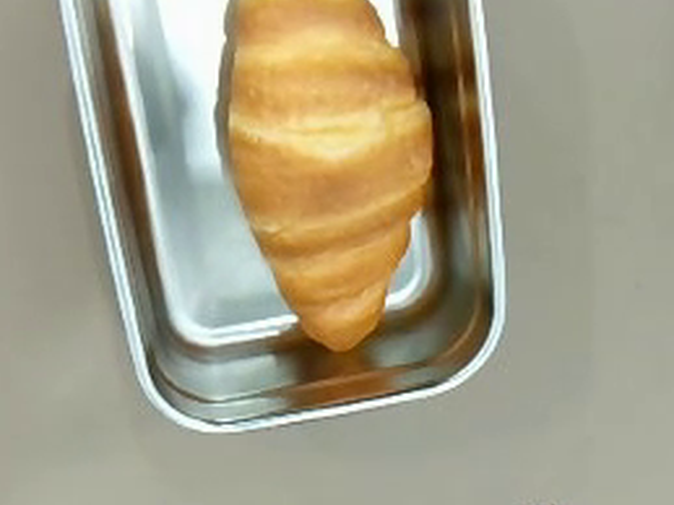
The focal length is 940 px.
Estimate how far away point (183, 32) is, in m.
0.327
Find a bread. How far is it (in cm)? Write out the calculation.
Location: (326, 118)
Edges: (230, 144), (430, 144)
Span in pixels = 430 - 230 = 200 px
Physical span ~ 6.6 cm
Distance from the camera = focal length * physical span / span in pixels = 940 * 6.6 / 200 = 31.0 cm
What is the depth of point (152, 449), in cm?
38.2
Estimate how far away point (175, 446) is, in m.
0.382
